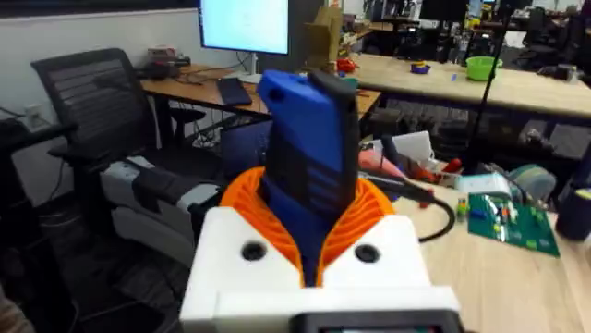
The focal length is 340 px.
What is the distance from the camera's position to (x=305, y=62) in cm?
237.9

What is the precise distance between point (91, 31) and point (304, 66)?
1.332 m

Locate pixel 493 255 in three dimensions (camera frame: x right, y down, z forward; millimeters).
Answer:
(361, 176, 628)

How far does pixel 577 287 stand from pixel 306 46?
204.2cm

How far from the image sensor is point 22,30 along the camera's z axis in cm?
171.0

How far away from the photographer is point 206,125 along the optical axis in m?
3.231

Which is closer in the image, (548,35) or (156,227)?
(156,227)

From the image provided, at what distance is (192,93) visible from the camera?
175.7 centimetres

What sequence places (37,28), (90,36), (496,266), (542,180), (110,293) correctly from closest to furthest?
(496,266)
(542,180)
(110,293)
(37,28)
(90,36)

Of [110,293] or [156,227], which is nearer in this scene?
[156,227]

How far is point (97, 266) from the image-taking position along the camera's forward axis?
1.729 meters

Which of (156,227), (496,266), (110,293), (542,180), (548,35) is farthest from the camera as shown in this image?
(548,35)

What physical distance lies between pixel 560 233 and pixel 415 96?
144.9 centimetres

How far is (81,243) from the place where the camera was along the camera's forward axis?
1.863 metres

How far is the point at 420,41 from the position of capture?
2611 mm

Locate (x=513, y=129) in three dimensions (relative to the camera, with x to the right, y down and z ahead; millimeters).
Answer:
(1509, -228, 2373)

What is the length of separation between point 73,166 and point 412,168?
1332mm

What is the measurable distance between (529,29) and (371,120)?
569.8 centimetres

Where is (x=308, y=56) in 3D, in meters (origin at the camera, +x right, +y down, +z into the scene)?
(0.065, -0.724, 2.338)

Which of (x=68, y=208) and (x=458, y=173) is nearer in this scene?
(x=458, y=173)

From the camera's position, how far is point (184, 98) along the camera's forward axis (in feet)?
5.576

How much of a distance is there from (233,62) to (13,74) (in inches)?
72.60

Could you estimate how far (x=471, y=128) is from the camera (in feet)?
8.573
